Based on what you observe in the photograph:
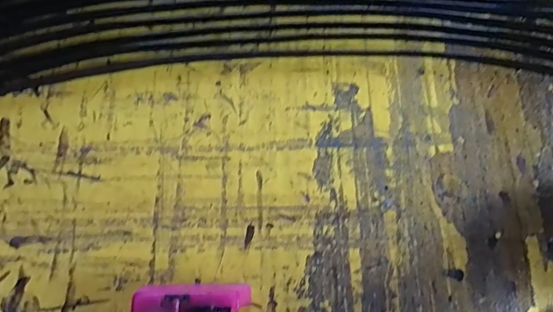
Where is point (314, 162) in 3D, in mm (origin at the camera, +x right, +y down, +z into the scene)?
(44, 8, 449)

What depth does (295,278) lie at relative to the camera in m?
0.406

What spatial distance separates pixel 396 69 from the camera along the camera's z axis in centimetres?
48.6

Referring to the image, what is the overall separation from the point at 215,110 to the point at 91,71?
16.6cm

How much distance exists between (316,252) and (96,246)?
23.8 centimetres

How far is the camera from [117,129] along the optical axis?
0.475 meters

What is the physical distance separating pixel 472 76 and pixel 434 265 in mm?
235

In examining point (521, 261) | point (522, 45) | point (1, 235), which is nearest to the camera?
point (521, 261)

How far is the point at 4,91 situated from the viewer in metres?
0.496

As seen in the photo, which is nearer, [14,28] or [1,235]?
[1,235]

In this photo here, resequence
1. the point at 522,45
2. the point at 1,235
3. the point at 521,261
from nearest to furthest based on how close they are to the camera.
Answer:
the point at 521,261 → the point at 1,235 → the point at 522,45

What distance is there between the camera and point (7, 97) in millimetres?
495

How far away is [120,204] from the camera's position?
44.1cm

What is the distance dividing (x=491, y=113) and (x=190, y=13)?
0.394m

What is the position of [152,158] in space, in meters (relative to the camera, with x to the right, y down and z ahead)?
(-0.142, 0.004, 0.460)

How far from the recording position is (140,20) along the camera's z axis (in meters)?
0.526

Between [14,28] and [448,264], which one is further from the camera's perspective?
[14,28]

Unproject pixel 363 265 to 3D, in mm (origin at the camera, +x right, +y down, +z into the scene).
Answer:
(92, 116, 406)

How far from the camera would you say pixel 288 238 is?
16.58 inches

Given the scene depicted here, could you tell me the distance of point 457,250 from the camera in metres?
0.406

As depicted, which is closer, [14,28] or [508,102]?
[508,102]

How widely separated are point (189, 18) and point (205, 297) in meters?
0.351

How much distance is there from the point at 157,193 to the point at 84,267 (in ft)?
0.354
